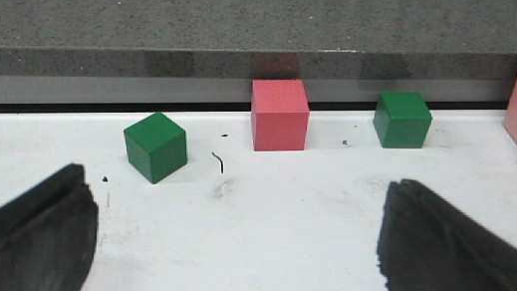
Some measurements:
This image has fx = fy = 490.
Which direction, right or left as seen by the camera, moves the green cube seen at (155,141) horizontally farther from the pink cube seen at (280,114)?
Left.
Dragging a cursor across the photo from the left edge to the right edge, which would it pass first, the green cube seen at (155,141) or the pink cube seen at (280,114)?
The green cube.
